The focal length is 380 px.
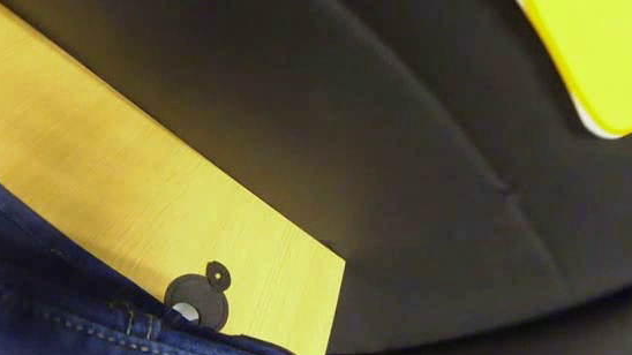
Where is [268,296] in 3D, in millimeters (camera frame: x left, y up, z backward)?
(45, -128, -331)

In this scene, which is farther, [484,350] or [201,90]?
[484,350]

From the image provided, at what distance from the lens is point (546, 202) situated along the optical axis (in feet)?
0.819

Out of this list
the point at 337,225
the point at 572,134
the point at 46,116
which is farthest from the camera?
the point at 337,225

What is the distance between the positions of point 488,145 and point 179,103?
9.89 inches

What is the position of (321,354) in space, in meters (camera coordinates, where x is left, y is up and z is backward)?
(-0.008, -0.202, -0.334)

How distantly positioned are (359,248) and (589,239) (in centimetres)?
24.3

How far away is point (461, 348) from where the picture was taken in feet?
1.481

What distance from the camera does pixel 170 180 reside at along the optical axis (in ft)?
1.074

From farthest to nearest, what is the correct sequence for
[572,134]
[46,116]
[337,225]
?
[337,225] > [46,116] > [572,134]

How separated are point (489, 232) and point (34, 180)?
1.282ft

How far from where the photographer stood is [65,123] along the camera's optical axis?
27.7cm

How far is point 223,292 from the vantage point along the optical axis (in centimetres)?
29.9

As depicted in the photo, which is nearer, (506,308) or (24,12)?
(24,12)

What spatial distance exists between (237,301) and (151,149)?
183 mm

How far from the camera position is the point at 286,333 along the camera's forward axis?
32.0cm

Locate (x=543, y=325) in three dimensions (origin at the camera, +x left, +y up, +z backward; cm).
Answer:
(-30.7, -21.4, -38.5)

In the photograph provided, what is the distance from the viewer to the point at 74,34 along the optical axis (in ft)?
0.886

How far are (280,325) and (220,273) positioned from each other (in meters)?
0.081

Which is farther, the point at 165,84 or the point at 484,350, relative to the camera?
the point at 484,350

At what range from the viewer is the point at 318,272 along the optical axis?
39.7 cm

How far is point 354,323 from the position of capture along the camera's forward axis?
51.5cm

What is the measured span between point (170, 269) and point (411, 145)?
21.8 cm
